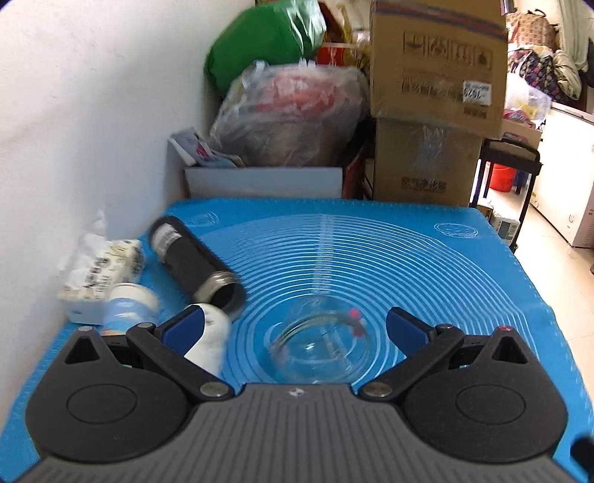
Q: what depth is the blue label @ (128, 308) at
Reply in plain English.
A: Along the camera's viewing axis, the blue label @ (128, 308) is 0.237 meters out.
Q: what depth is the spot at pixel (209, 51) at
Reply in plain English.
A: Along the camera's viewing axis, the spot at pixel (209, 51) is 0.638 meters out.
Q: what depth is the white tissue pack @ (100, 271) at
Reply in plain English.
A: Along the camera's viewing axis, the white tissue pack @ (100, 271) is 0.290 meters out.
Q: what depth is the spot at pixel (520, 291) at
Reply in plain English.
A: Along the camera's viewing axis, the spot at pixel (520, 291) is 0.301 meters out.
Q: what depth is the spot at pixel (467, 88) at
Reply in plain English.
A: Along the camera's viewing axis, the spot at pixel (467, 88) is 0.362 meters out.
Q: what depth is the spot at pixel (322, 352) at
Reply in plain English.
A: Along the camera's viewing axis, the spot at pixel (322, 352) is 0.263 meters out.
